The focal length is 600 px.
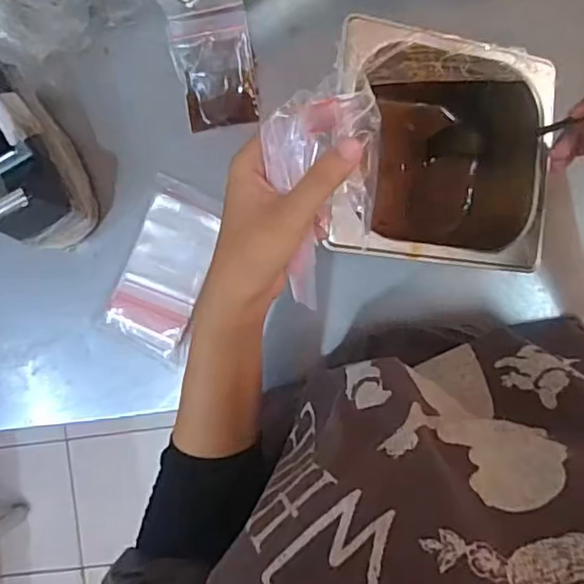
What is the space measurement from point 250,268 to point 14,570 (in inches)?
60.51

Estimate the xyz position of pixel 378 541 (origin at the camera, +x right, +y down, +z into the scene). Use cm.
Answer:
(3.4, 9.8, 24.9)

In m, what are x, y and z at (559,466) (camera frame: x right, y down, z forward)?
(0.117, 0.075, 0.271)

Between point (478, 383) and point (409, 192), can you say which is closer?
point (478, 383)

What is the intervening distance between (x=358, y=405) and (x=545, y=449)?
0.10 meters

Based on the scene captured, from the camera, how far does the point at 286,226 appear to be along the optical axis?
0.34 metres

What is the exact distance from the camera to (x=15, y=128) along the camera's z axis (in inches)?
19.04

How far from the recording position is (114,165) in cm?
57.2

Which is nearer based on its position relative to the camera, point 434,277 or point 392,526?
point 392,526

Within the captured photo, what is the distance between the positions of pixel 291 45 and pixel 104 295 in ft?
0.99

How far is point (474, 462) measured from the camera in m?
0.29

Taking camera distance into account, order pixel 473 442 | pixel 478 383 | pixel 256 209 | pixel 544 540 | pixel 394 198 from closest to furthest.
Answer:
1. pixel 544 540
2. pixel 473 442
3. pixel 256 209
4. pixel 478 383
5. pixel 394 198

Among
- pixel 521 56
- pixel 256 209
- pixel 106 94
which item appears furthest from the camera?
pixel 106 94

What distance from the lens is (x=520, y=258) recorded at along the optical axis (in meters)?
0.44

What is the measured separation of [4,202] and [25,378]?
0.21 meters

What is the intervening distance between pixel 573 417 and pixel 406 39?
260 mm

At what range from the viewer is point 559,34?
0.62 metres

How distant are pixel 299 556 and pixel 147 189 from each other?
392 millimetres

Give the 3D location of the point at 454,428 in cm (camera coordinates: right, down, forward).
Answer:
(8.2, 6.7, 31.0)

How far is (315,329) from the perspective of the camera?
21.60 inches

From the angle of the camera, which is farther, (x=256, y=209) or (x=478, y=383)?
(x=478, y=383)

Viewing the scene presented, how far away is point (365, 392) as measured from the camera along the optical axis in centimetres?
34.4

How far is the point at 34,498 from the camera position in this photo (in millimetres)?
1564
